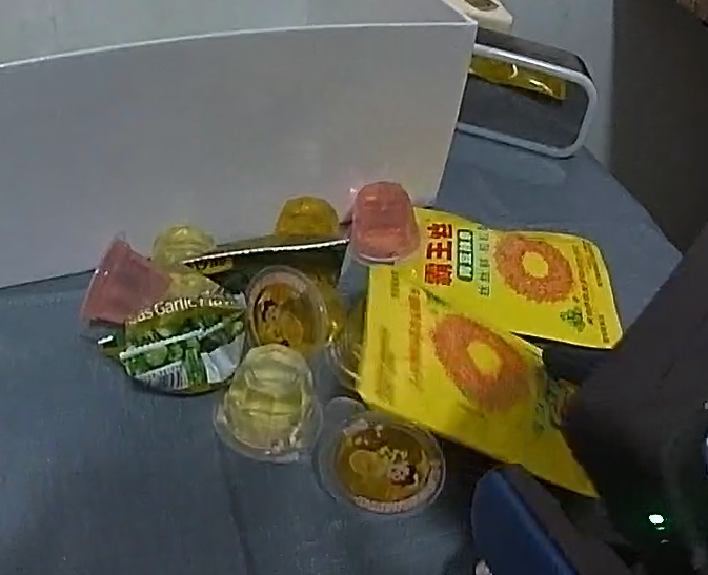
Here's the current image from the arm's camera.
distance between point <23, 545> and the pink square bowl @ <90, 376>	Not in frame
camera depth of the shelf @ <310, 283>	Not found
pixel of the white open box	<161, 145>
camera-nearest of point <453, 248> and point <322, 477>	Point <322, 477>
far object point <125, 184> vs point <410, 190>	Point <410, 190>
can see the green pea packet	Yes
